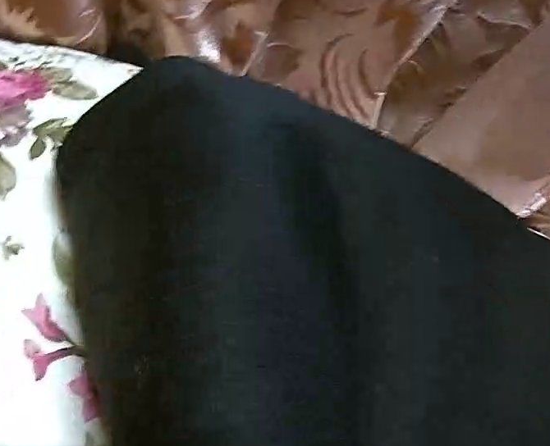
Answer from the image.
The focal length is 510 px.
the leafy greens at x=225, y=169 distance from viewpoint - not in this picture
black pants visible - yep
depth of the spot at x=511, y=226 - 8.7 inches
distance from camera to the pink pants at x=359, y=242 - pink pants not visible
